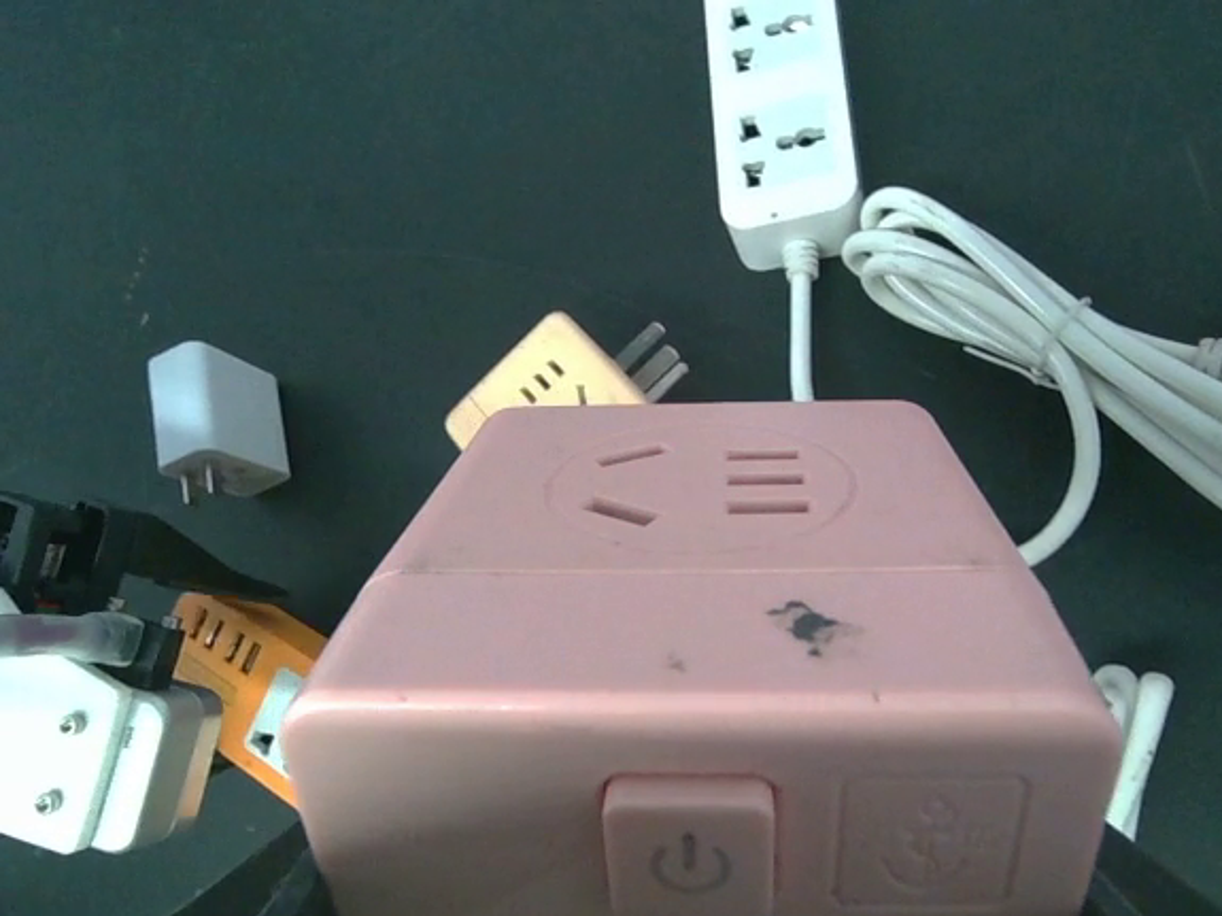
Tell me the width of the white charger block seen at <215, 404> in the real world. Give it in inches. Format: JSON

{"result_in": 2.0}

